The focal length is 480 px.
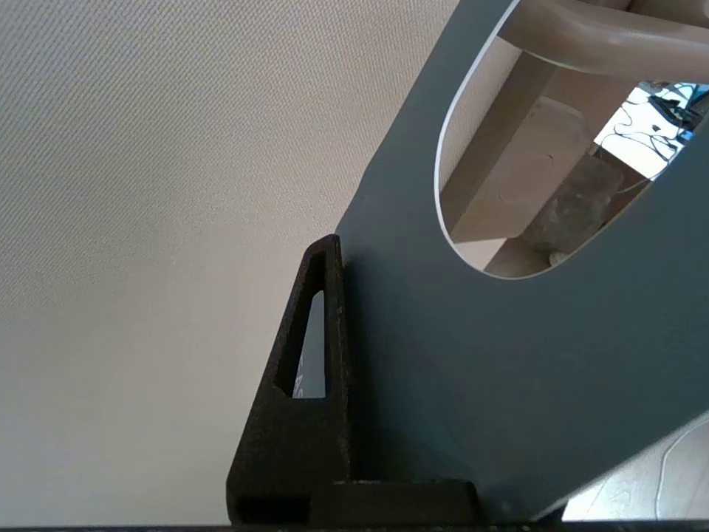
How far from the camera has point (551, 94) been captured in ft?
0.78

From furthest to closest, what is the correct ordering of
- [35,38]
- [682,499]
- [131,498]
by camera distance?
[682,499]
[131,498]
[35,38]

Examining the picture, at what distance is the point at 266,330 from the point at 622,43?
0.25m

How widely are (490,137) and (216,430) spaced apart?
0.32 m

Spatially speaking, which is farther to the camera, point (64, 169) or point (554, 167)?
point (554, 167)

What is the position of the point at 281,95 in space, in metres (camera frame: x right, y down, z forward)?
(-0.028, -0.066, 0.186)

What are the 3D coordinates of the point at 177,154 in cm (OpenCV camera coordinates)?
(-6.8, -4.3, 18.2)

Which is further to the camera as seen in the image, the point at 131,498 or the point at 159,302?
the point at 131,498

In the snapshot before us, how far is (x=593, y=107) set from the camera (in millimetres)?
259

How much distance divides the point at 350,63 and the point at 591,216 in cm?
165.4

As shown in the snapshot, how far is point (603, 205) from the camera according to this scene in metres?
1.61

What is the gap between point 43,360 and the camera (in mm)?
234

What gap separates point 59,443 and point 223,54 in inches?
11.06

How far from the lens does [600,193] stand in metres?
1.61

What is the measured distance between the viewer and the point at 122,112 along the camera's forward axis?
0.521 ft

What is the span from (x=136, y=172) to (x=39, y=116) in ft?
0.13

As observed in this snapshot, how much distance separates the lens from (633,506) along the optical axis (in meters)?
1.25

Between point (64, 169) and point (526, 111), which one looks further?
point (526, 111)

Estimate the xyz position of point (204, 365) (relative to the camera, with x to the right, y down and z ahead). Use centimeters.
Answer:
(-10.0, 6.7, 31.4)

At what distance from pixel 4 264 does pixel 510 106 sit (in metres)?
0.24

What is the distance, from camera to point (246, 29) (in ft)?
0.52

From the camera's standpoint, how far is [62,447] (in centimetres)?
30.9

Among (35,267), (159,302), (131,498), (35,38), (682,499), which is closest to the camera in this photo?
(35,38)
